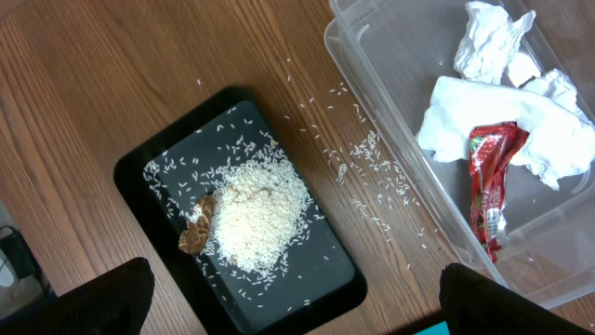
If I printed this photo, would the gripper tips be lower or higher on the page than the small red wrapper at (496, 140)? Lower.
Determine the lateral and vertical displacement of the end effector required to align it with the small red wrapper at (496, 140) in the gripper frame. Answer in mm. Right by 195 mm, then down by 33 mm.
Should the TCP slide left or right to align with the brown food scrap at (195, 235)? Left.
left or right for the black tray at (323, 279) Right.
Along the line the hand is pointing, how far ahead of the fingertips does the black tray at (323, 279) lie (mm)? 195 mm.
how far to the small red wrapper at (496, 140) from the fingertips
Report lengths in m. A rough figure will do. 0.29 m.
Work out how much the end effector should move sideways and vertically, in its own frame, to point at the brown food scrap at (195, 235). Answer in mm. Left by 119 mm, then down by 150 mm.
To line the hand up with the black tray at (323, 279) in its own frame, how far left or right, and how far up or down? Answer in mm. Right by 29 mm, then down by 205 mm.
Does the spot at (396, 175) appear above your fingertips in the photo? Yes.
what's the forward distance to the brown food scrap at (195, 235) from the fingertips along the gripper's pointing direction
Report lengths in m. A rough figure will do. 0.21 m.
